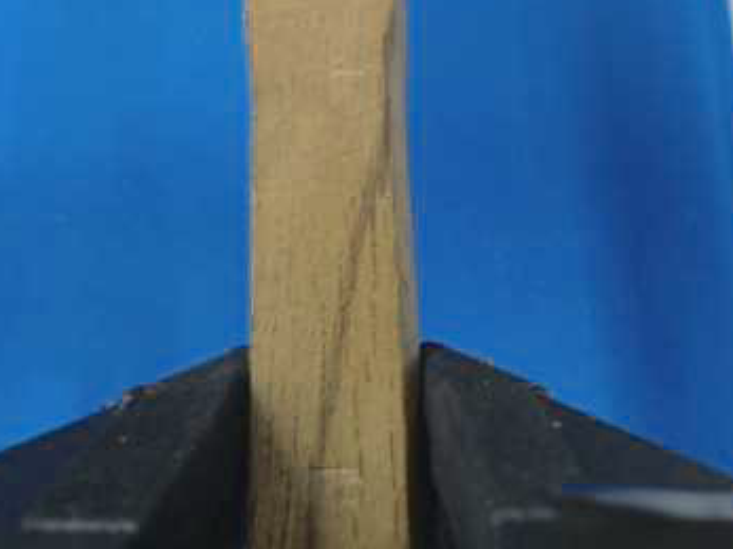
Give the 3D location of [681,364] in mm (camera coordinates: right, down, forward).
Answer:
(67, 19, 294)

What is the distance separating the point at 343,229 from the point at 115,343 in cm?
16.2

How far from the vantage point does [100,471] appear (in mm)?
95

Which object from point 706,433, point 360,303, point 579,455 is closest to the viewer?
point 579,455

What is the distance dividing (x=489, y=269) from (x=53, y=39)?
0.377 ft

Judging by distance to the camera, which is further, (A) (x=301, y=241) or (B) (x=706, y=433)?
(B) (x=706, y=433)

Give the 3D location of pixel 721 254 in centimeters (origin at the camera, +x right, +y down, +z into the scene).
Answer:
(7.8, -0.4, 30.4)

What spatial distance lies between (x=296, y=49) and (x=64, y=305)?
0.161m

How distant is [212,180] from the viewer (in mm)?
306

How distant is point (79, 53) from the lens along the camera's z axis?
0.319 meters

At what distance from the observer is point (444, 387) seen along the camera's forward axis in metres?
0.123

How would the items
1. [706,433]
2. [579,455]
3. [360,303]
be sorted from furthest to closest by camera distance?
1. [706,433]
2. [360,303]
3. [579,455]

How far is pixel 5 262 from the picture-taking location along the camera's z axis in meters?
0.297

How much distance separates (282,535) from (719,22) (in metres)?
0.233

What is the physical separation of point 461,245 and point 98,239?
0.080 m

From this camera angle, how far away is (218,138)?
0.310 metres

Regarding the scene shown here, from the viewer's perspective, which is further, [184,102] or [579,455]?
[184,102]

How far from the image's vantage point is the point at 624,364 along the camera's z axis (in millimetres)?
293

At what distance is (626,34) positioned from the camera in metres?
0.326

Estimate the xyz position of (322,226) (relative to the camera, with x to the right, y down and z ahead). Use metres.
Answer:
(-0.005, -0.005, 0.140)

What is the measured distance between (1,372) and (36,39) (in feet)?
0.271

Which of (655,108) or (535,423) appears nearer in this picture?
(535,423)

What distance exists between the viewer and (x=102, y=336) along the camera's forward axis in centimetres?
29.2
